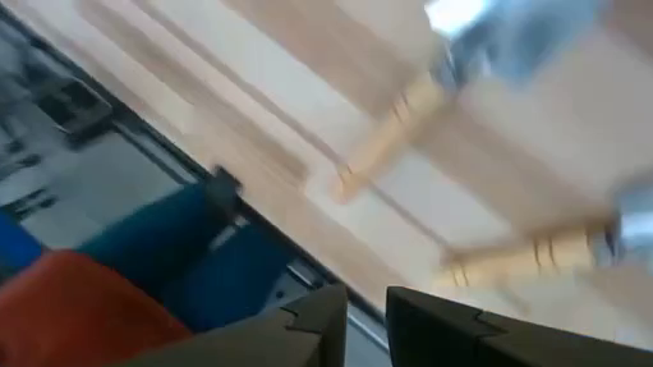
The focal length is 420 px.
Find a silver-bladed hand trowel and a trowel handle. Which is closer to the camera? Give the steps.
Silver-bladed hand trowel: at (504, 36), depth: about 16.1 cm
Trowel handle: at (424, 96), depth: about 19.5 cm
Comparison: 16.1 < 19.5
Closer to the camera: silver-bladed hand trowel
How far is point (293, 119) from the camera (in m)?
0.249
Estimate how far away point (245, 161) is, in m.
0.299
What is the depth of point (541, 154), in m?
0.183
